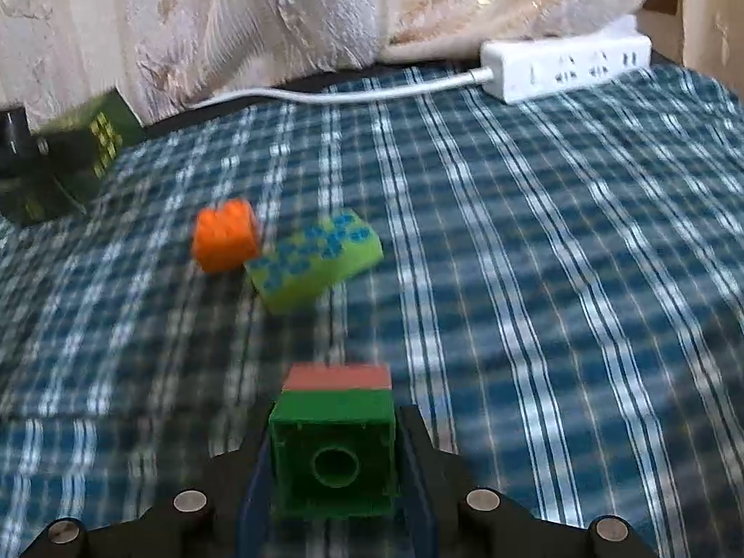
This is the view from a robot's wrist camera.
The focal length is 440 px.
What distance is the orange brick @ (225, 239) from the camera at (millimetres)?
217 millimetres
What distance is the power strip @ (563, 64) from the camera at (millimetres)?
276 millimetres
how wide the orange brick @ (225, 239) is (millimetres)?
37 millimetres
